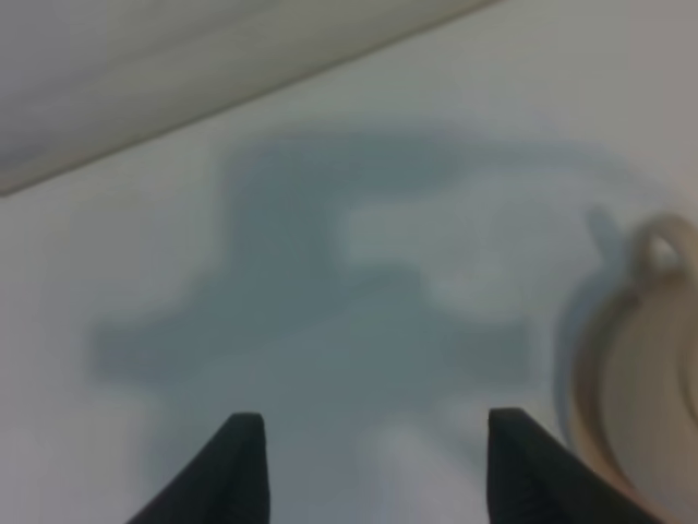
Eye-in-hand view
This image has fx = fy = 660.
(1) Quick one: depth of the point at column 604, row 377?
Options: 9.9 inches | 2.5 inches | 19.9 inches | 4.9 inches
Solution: 9.9 inches
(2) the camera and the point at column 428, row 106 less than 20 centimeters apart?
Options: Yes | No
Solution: No
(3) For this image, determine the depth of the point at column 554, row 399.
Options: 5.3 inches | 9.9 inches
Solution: 9.9 inches
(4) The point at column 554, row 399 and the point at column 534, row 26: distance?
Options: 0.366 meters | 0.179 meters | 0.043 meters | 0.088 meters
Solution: 0.179 meters
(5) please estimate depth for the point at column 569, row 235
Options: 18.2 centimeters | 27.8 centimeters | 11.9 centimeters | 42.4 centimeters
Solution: 27.8 centimeters
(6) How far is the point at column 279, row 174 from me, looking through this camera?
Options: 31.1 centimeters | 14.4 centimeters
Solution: 31.1 centimeters
